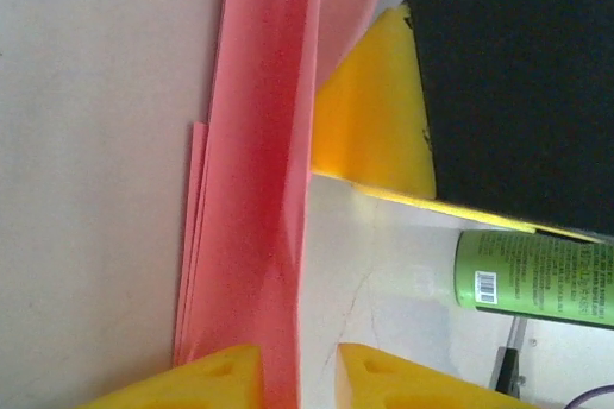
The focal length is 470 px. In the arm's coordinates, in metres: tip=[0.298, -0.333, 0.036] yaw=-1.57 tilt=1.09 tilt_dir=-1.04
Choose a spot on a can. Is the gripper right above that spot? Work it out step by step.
Can: pixel (557, 279)
Where the gripper would land: (223, 352)
Offset right in the image ≈ 0.203 m
Offset up in the image ≈ -0.011 m, after correcting for the viewing angle (in raw pixels, the point is above the landing spot)
Image right, in the arm's axes = (cos(yaw), sin(yaw)) = (cos(-1.57), sin(-1.57)) = (0.001, -1.000)
Image up, in the arm's axes = (-sin(yaw), cos(yaw)) = (1.000, 0.001)
Move = offset right × image right + offset up × image up = 0.203 × (0.001, -1.000) + (-0.011) × (1.000, 0.001) = (-0.011, -0.203) m
Goal = tip + move = (0.298, -0.333) + (-0.011, -0.203) = (0.287, -0.536) m
Distance to move = √((-0.011)² + (-0.203)²) = 0.203 m
Lined up (within 0.02 m)? 0.203 ≥ 0.02, so no
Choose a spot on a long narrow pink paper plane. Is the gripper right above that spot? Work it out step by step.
Long narrow pink paper plane: pixel (259, 146)
Where the gripper would land: (223, 352)
Offset right in the image ≈ 0.007 m
Offset up in the image ≈ 0.046 m
Image right, in the arm's axes = (cos(yaw), sin(yaw)) = (cos(-1.57), sin(-1.57)) = (0.001, -1.000)
Image up, in the arm's axes = (-sin(yaw), cos(yaw)) = (1.000, 0.001)
Move = offset right × image right + offset up × image up = 0.007 × (0.001, -1.000) + 0.046 × (1.000, 0.001) = (0.046, -0.007) m
Goal = tip + move = (0.298, -0.333) + (0.046, -0.007) = (0.344, -0.340) m
Distance to move = √(0.046² + (-0.007)²) = 0.047 m
Lined up (within 0.02 m)? 0.047 ≥ 0.02, so no
